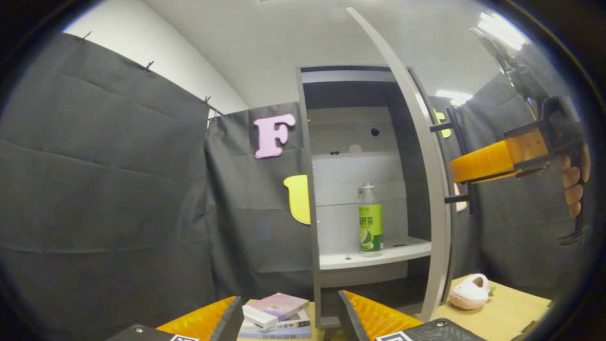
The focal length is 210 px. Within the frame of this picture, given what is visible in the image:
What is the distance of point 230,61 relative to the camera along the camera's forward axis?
2.350 meters

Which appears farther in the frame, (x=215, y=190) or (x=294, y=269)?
(x=215, y=190)

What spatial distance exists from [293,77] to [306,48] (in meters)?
0.682

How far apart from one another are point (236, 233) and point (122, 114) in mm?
959

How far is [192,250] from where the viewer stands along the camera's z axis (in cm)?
89.0

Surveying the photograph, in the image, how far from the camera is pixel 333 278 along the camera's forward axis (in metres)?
0.652

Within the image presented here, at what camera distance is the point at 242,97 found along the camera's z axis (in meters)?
3.269

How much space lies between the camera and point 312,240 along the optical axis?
45.0 cm

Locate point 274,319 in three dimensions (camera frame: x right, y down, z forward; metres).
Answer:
(-0.080, 0.534, 0.478)

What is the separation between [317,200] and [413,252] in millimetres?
422

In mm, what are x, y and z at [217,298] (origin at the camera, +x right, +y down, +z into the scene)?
(-503, 867, 915)

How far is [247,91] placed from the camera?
3.129 metres

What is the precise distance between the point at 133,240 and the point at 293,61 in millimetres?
2922

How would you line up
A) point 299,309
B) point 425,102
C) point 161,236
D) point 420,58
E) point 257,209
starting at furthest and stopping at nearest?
point 420,58
point 257,209
point 161,236
point 299,309
point 425,102

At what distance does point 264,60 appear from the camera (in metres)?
2.437

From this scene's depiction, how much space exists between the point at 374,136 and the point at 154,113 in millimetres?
1144

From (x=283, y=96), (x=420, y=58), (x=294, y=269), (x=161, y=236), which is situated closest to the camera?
(x=161, y=236)

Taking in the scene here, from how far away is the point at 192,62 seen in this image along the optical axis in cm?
187.3

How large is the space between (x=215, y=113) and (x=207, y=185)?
2.686ft

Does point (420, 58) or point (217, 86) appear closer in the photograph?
point (420, 58)

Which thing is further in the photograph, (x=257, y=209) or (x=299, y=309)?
(x=257, y=209)

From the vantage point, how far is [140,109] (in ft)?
2.526

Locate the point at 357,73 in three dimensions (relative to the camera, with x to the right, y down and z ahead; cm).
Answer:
(18.9, -37.4, 59.9)
